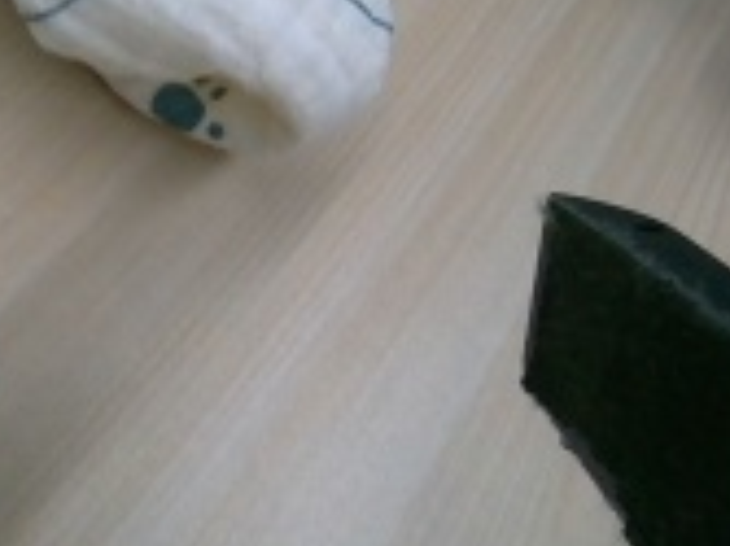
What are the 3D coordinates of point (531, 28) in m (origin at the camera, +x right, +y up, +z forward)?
(0.041, 0.062, 0.250)

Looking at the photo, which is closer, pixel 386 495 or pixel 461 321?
pixel 386 495

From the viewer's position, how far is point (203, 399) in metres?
0.166

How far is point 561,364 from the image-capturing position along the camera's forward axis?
10.3cm

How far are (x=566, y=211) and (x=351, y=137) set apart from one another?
0.356 ft

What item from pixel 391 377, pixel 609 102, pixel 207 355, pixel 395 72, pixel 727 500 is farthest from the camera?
pixel 609 102

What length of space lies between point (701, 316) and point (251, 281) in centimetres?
10.8

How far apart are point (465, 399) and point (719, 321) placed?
12.0 centimetres

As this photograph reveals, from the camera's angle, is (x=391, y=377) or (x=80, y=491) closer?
(x=80, y=491)

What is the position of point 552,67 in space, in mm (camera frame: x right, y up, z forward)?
(46, 52, 249)

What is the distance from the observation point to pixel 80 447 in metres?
0.152

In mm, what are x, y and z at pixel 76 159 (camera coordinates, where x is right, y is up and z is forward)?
(-53, 21, 167)

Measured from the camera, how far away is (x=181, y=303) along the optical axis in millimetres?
170

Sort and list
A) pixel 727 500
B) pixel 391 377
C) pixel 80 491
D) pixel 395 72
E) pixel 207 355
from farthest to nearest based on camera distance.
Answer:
pixel 395 72, pixel 391 377, pixel 207 355, pixel 80 491, pixel 727 500

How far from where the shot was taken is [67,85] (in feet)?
0.559

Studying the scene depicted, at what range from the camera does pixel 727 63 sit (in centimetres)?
29.1

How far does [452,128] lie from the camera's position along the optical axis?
0.222 metres

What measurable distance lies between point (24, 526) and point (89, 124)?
7.3cm

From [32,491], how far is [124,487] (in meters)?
0.015

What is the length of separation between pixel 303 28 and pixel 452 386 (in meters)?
0.083

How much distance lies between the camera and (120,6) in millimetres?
130

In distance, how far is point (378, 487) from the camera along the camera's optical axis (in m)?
0.181

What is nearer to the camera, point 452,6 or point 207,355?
point 207,355
